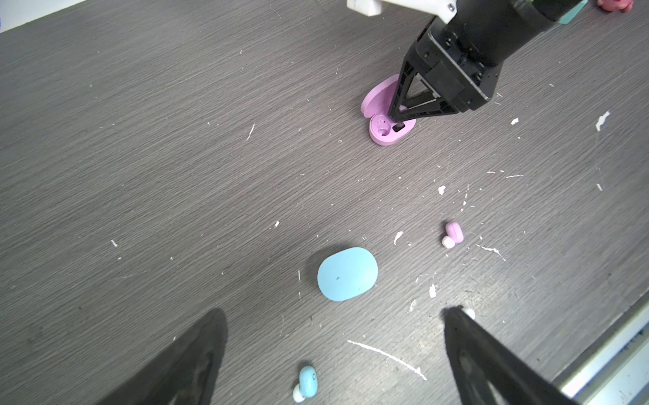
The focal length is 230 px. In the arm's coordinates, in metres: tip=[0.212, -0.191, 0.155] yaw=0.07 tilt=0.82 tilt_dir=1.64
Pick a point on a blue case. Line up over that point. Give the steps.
Blue case: at (347, 273)
Where the gripper would land: (330, 301)
Gap right in the picture ~ 0.016 m
Gap up in the picture ~ 0.022 m
Picture right, in the arm's axes = (cos(yaw), sin(yaw)) = (cos(0.07), sin(0.07)) = (0.998, 0.070)
Picture up, in the arm's axes = (-sin(yaw), cos(yaw)) = (-0.070, 0.998)
Move = gap right * picture right + gap up * picture up = 0.016 * (0.998, 0.070) + 0.022 * (-0.070, 0.998) = (0.014, 0.023) m
New position = tip + move = (0.212, -0.191) + (0.014, 0.023) = (0.226, -0.168) m
Distance to move = sqrt(0.014**2 + 0.023**2) = 0.027 m
Lined up before the move (within 0.02 m)? 0.027 >= 0.02, so no
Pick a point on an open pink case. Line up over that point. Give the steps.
Open pink case: at (383, 136)
Where the gripper would land: (330, 301)
Gap right in the picture ~ 0.062 m
Gap up in the picture ~ 0.165 m
Picture right, in the arm's axes = (cos(yaw), sin(yaw)) = (cos(0.07), sin(0.07)) = (0.998, 0.070)
Picture up, in the arm's axes = (-sin(yaw), cos(yaw)) = (-0.070, 0.998)
Move = gap right * picture right + gap up * picture up = 0.062 * (0.998, 0.070) + 0.165 * (-0.070, 0.998) = (0.050, 0.169) m
New position = tip + move = (0.212, -0.191) + (0.050, 0.169) = (0.262, -0.022) m
Distance to move = sqrt(0.050**2 + 0.169**2) = 0.176 m
Lined up before the move (within 0.02 m)? 0.176 >= 0.02, so no
